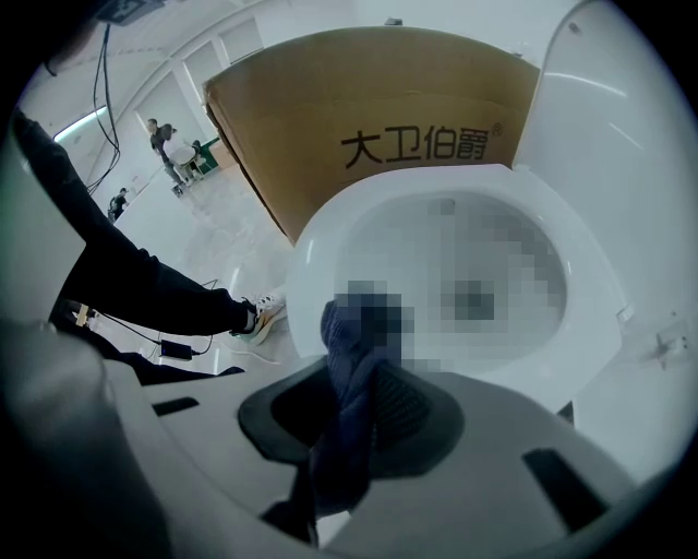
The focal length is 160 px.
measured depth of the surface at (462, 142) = 27.2 centimeters
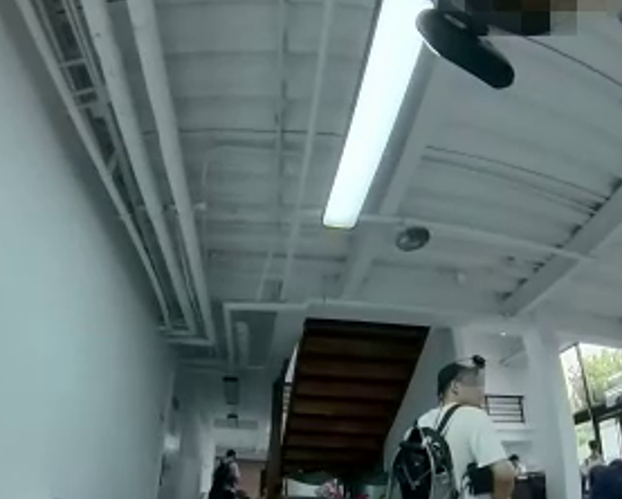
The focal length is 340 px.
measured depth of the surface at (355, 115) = 146.4 centimeters
